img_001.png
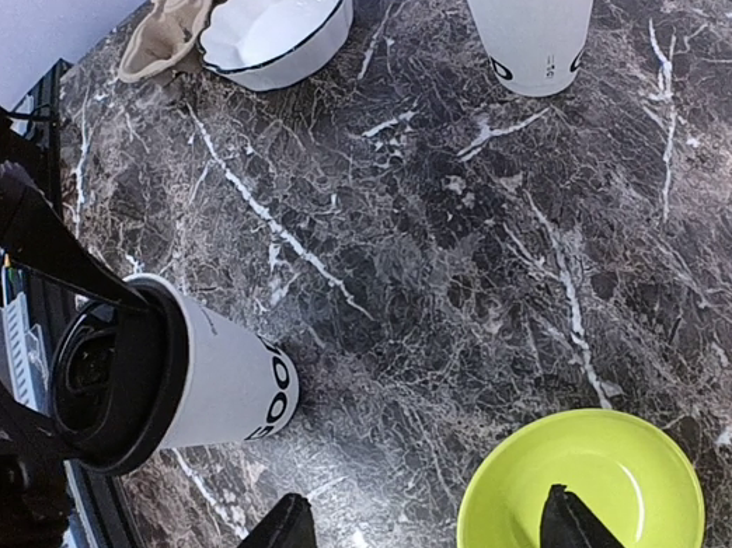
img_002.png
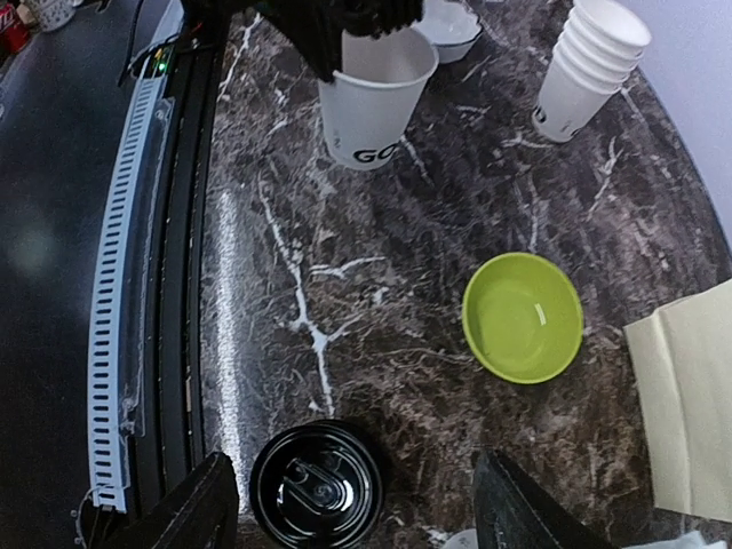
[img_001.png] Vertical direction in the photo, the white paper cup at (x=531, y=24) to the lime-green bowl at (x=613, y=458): down.
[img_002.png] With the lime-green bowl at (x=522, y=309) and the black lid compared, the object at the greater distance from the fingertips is the lime-green bowl.
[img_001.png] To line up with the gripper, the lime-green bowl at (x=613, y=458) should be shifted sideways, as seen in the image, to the left.
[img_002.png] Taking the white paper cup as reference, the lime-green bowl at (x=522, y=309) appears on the right side in the photo.
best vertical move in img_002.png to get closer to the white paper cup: up
